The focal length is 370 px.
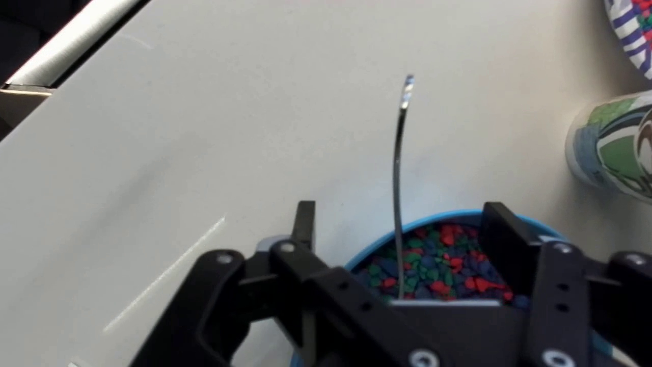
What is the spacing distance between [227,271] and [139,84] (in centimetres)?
14.1

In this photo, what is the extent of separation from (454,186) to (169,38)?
187mm

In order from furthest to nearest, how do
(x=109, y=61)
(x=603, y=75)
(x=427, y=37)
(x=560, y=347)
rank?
(x=603, y=75), (x=427, y=37), (x=109, y=61), (x=560, y=347)

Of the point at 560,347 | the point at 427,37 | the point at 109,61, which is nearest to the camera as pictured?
the point at 560,347

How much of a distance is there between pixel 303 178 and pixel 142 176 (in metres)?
0.089

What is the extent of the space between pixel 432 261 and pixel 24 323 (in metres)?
0.233

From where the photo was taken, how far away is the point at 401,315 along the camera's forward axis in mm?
81

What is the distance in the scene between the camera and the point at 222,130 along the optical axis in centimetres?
21.0

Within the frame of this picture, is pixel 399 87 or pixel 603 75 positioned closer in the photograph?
pixel 399 87

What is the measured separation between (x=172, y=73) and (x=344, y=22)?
0.323 feet

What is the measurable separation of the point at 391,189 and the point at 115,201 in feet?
0.522

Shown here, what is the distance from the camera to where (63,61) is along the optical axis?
20.3 cm

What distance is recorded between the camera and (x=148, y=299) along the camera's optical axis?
21.9 cm

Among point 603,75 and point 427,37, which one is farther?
point 603,75

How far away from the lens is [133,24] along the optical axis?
19.3cm

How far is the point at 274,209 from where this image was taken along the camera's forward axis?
0.223 m

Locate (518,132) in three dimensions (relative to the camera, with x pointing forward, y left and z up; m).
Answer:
(0.241, -0.122, 0.034)

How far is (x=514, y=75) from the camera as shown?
0.233 metres

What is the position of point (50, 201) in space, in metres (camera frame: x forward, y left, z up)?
(0.201, 0.149, -0.008)

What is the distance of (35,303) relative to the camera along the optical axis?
20.9cm

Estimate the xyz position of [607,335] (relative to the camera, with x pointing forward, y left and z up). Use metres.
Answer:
(0.116, -0.087, -0.046)

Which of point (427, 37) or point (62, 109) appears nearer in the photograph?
point (62, 109)

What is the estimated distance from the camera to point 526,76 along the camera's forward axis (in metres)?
0.235
